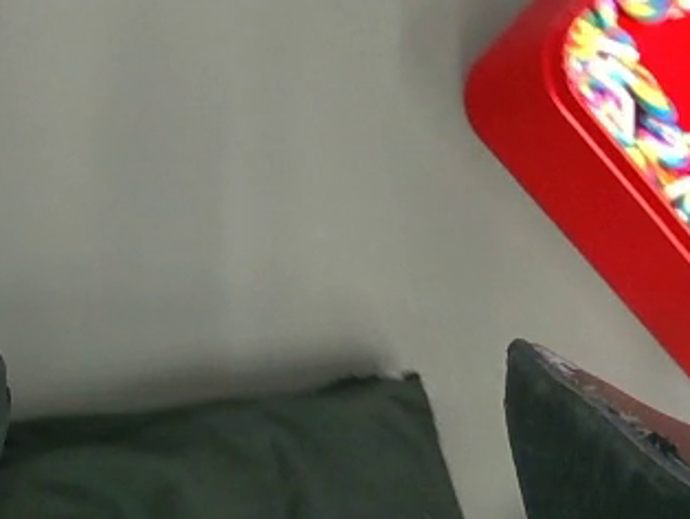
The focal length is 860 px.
Of point (69, 80) and point (394, 58), the camera is farther from point (394, 58).
Of the two, point (550, 47) and point (486, 18), the farther is point (486, 18).
As far as I can tell, point (271, 278) is 307 mm from the camera.
In this image, the depth of point (385, 445) is roughly 288 mm.
The distance from the camera to point (106, 330) comes out to 284 mm.
